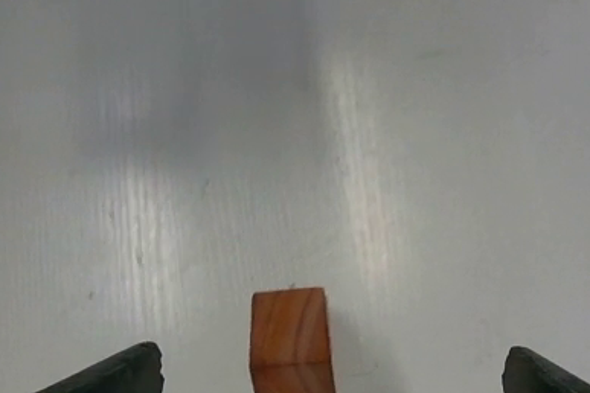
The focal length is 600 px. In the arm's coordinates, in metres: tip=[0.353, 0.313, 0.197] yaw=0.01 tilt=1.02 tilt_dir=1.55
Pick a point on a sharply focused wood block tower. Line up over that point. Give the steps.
Sharply focused wood block tower: at (295, 366)
Where the gripper would land: (332, 362)
Offset right in the picture ≈ -0.015 m
Offset up in the picture ≈ -0.001 m
Picture right, in the arm's axes = (cos(yaw), sin(yaw)) = (cos(0.01), sin(0.01)) = (1.000, 0.010)
Picture up, in the arm's axes = (-sin(yaw), cos(yaw)) = (-0.010, 1.000)
Move = offset right · picture right + offset up · picture up = -0.015 · (1.000, 0.010) + (-0.001) · (-0.010, 1.000) = (-0.015, -0.001) m
Target = tip + move = (0.353, 0.313) + (-0.015, -0.001) = (0.338, 0.312) m
Distance to move = √((-0.015)² + (-0.001)²) = 0.015 m
Already lined up (within 0.02 m)? 0.015 < 0.02, so yes
